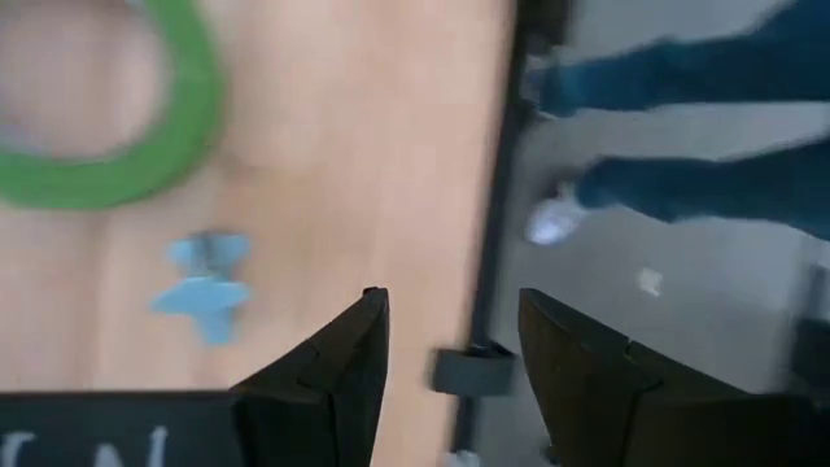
- Please state the horizontal and vertical adjustment that aligns the gripper's axis with the bright green tape roll. I need it in centimetres. Don't use digits.
- Sixteen centimetres to the left, then two centimetres up
- What's the approach distance from the fingertips to the bright green tape roll, in centimetres? Don't use digits.
- Seven centimetres
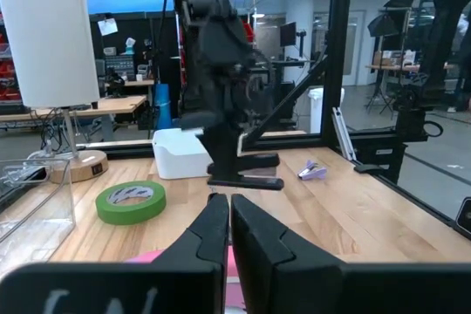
- Please state the horizontal and vertical adjustment that aligns the gripper's axis with the green tape. I need it in centimetres. Don't use digits.
- Fifteen centimetres to the left, then eighteen centimetres down
- What's the approach distance from the fingertips to the green tape, in centimetres? Don't use digits.
- Thirty centimetres
